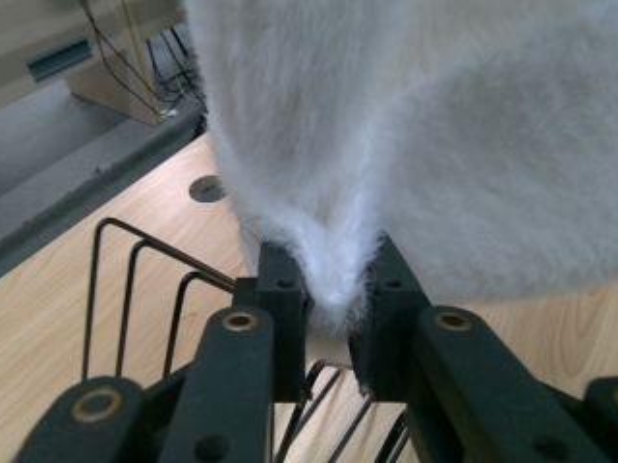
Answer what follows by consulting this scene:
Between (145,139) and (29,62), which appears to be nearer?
(29,62)

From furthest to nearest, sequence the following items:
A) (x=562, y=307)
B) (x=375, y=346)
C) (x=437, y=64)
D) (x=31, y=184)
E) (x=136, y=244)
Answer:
(x=31, y=184) → (x=136, y=244) → (x=562, y=307) → (x=437, y=64) → (x=375, y=346)

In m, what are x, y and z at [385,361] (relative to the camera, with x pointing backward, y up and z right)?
(-0.077, -0.024, 0.014)

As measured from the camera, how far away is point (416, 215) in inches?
4.19

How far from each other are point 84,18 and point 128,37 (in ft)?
0.566

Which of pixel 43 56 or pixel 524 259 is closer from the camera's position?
pixel 524 259

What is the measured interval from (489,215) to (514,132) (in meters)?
0.020

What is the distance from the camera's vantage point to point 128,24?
1.367m

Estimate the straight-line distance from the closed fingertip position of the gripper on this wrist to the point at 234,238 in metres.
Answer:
0.320

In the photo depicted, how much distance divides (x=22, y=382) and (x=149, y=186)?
24.5cm

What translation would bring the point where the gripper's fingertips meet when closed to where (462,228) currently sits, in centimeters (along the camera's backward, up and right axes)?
(0.7, 0.8, 3.7)

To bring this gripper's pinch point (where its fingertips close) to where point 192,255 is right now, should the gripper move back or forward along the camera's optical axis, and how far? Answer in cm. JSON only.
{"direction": "forward", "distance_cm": 29.2}

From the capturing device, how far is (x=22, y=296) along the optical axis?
370 millimetres

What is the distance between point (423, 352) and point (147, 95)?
1.738 m

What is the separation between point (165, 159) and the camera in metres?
1.508

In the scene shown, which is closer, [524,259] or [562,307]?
[524,259]

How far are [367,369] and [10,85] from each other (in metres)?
1.448

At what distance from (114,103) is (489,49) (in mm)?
1869

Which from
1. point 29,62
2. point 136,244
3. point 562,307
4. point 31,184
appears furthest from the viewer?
point 31,184

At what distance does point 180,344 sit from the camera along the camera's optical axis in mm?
341

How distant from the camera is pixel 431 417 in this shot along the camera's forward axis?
2.57 inches

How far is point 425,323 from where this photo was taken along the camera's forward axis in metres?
0.065

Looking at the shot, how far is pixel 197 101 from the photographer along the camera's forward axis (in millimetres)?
1749

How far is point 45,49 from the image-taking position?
3.887ft

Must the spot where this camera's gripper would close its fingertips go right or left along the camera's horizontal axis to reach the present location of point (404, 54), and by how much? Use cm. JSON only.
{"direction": "right", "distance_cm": 2.2}

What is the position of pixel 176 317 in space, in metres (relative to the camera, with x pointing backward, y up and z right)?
(-0.355, -0.074, -0.115)

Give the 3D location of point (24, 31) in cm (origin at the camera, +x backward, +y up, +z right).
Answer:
(-111.5, 56.5, -80.5)
